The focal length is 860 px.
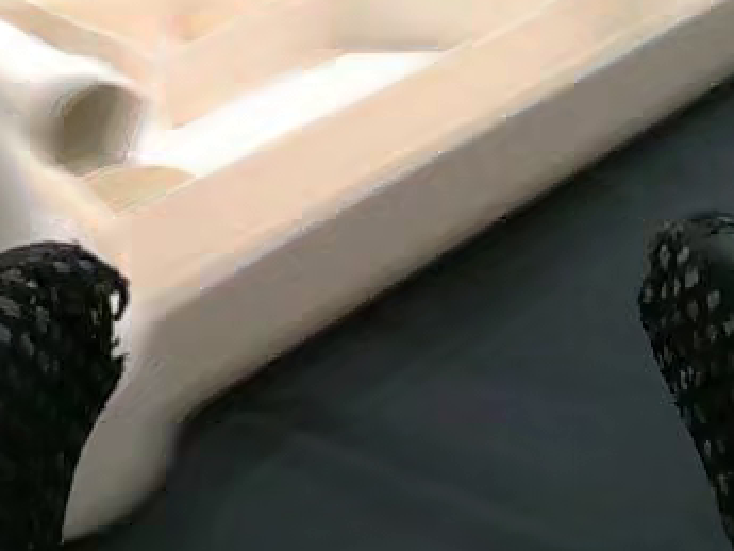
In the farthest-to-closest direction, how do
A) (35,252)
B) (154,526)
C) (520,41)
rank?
(520,41) > (154,526) > (35,252)

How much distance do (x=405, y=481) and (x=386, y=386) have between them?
0.088 feet

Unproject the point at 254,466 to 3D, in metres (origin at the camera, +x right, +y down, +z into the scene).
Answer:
(-0.025, 0.041, 0.184)

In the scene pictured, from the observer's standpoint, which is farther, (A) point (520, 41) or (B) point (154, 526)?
(A) point (520, 41)

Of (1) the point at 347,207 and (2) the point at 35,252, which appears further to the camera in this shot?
(1) the point at 347,207

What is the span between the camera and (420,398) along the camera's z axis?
19.2 cm

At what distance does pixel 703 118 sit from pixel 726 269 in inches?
7.76

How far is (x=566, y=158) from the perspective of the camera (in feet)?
0.778

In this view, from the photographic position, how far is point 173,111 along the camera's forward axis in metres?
0.302

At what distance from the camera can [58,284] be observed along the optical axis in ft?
0.280

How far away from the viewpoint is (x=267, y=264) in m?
0.190

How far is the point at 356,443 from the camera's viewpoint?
185mm

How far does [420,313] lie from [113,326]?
0.412ft

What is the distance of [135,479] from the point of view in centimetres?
18.2

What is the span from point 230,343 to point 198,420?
2.1cm

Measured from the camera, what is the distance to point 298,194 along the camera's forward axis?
0.205 metres

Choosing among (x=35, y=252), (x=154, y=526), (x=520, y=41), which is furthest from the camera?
(x=520, y=41)

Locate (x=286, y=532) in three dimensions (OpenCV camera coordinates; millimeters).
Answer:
(-16, 51, 170)

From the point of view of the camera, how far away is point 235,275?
0.186 meters

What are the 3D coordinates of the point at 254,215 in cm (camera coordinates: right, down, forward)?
(-2.6, -1.4, 19.6)

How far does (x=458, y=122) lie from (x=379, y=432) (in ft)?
0.277

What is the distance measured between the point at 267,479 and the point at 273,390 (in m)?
0.026

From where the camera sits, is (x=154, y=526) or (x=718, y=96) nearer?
(x=154, y=526)
